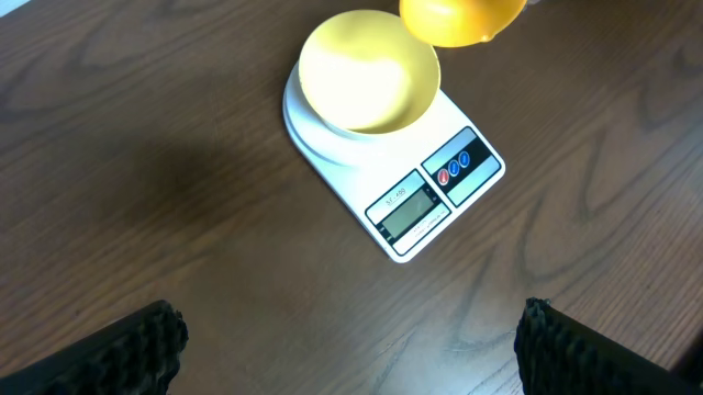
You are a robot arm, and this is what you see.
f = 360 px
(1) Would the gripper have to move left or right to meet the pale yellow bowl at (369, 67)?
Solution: right
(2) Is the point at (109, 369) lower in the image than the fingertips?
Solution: yes
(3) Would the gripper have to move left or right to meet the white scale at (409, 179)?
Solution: right
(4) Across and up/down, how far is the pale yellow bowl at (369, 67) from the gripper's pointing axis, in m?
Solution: 0.015 meters right and 0.034 meters up
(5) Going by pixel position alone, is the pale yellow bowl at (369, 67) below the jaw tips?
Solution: no
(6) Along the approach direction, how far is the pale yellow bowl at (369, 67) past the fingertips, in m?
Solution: 0.295 meters
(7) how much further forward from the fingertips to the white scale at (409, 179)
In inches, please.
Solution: 9.7 inches
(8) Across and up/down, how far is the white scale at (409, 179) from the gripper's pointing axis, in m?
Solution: 0.053 meters right and 0.063 meters down
